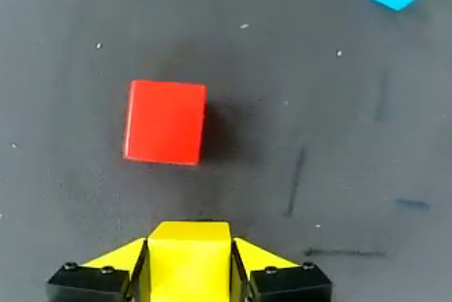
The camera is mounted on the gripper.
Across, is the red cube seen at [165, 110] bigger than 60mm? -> no
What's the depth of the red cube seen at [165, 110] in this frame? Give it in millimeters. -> Close to 110mm.
